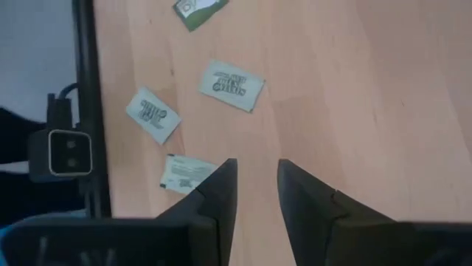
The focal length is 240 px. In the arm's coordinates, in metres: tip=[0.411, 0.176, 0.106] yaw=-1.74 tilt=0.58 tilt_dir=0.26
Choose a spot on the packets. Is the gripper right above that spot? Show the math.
Packets: pixel (230, 84)
Where the gripper would land: (279, 173)
Error right in the picture: about -0.045 m
Error up in the picture: about 0.086 m
Picture right, in the arm's axes = (cos(yaw), sin(yaw)) = (cos(-1.74), sin(-1.74)) = (-0.168, -0.986)
Picture up, in the arm's axes = (-sin(yaw), cos(yaw)) = (0.986, -0.168)
Move = error right * picture right + error up * picture up = -0.045 * (-0.168, -0.986) + 0.086 * (0.986, -0.168) = (0.092, 0.030) m
Goal = tip + move = (0.411, 0.176) + (0.092, 0.030) = (0.503, 0.206) m
Length of the move = sqrt(0.092^2 + 0.030^2) = 0.097 m
Lined up (within 0.02 m)? 0.097 >= 0.02, so no
